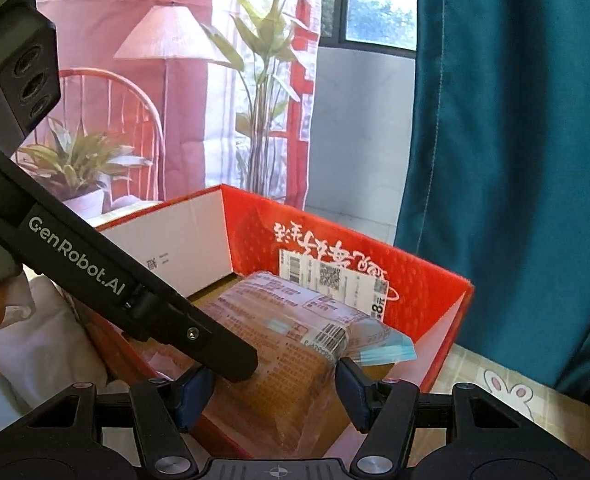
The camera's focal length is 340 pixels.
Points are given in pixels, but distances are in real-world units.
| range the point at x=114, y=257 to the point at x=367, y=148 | 193.9 centimeters |
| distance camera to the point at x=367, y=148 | 189.9 centimeters |
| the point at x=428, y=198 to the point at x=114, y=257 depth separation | 28.9 centimeters |
